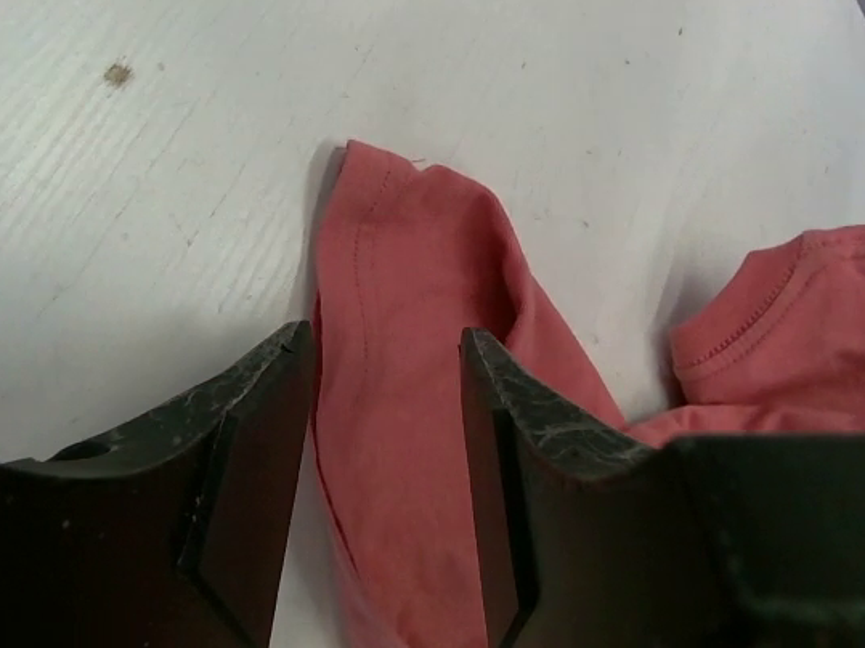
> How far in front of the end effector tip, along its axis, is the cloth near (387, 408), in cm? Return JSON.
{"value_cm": 0.6}
